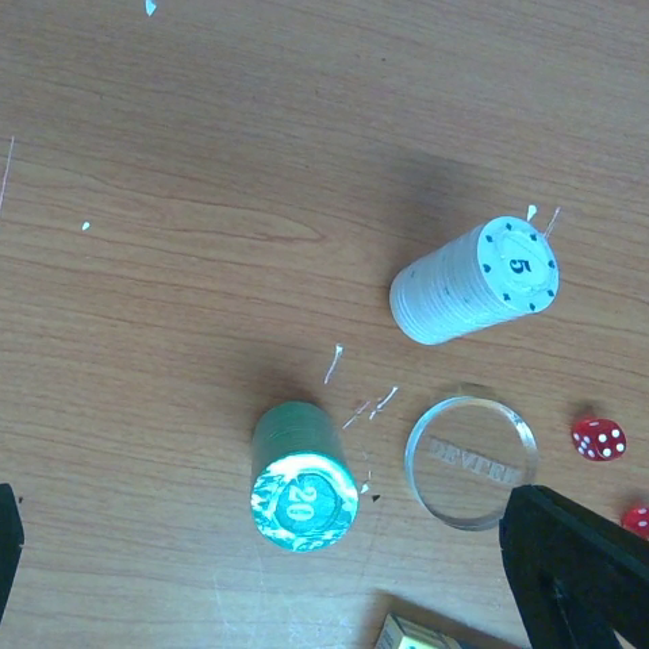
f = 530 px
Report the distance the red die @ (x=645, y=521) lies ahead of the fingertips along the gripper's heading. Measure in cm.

about 11.4 centimetres

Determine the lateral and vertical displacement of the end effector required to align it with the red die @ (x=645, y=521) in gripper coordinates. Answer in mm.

right 181 millimetres, down 115 millimetres

